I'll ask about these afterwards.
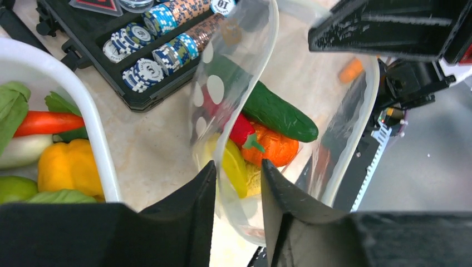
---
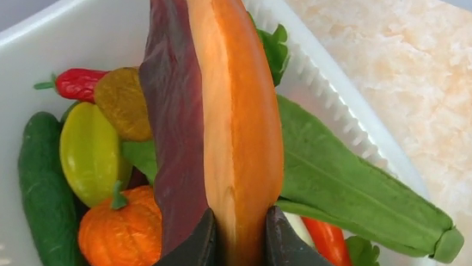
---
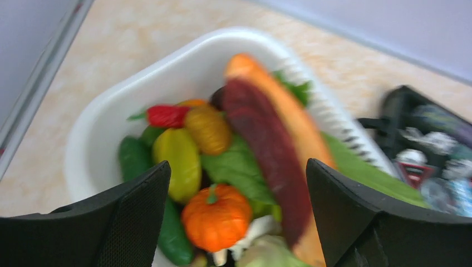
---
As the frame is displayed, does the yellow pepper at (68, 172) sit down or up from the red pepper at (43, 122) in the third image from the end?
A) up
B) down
B) down

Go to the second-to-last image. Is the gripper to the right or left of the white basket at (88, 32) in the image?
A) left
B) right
B) right

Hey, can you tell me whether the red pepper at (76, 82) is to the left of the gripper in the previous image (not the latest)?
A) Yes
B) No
A) Yes

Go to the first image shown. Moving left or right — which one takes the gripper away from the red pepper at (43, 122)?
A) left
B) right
B) right

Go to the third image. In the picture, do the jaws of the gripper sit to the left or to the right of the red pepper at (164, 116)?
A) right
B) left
A) right

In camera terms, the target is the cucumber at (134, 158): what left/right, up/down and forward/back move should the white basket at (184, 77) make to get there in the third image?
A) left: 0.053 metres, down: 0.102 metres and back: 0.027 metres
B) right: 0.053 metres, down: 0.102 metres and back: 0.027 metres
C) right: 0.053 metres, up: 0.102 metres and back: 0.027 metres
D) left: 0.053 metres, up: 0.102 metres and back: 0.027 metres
A) left: 0.053 metres, down: 0.102 metres and back: 0.027 metres

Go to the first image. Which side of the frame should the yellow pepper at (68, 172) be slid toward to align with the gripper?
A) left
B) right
B) right

